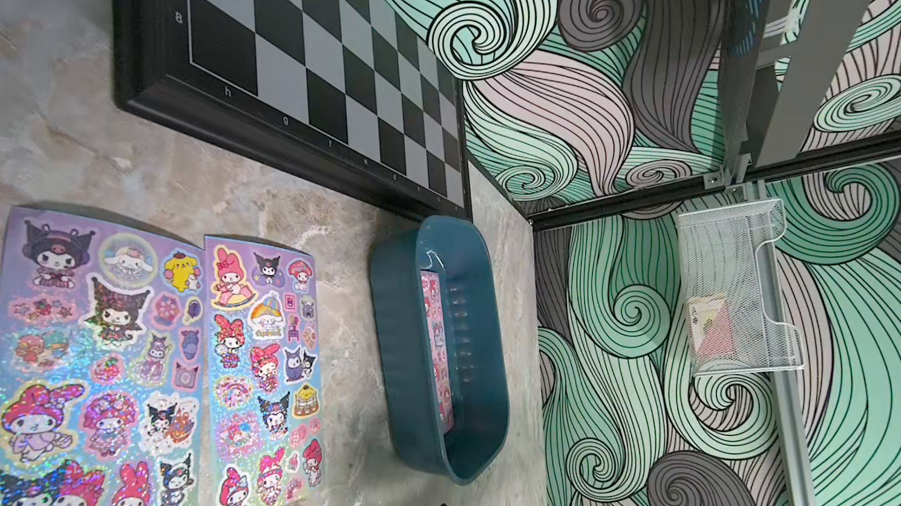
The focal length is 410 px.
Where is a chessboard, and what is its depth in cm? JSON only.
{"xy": [270, 57], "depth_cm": 26.7}
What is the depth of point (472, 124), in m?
0.64
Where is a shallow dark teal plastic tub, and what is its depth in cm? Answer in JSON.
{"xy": [443, 248], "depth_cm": 47.9}
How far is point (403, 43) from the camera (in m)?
0.42
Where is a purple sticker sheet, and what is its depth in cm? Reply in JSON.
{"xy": [258, 278], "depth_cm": 28.5}
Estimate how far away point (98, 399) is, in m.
0.20
